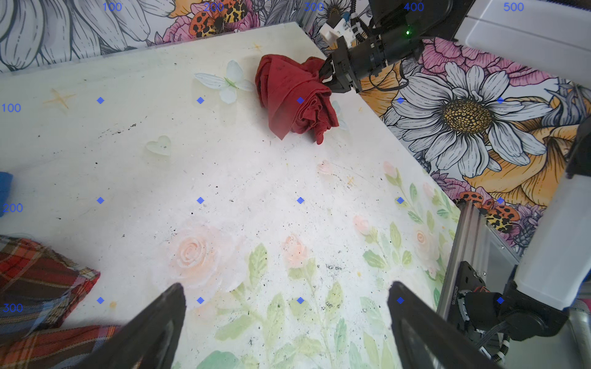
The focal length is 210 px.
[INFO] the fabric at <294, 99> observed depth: 37.1 centimeters
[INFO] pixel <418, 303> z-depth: 7.8 centimeters
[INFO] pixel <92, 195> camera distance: 25.7 centimeters
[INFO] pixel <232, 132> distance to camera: 37.8 centimeters
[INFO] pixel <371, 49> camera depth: 37.0 centimeters
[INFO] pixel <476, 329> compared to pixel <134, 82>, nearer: Pixel <134, 82>
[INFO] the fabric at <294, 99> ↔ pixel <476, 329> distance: 55.5 centimeters
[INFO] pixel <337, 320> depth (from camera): 31.9 centimeters
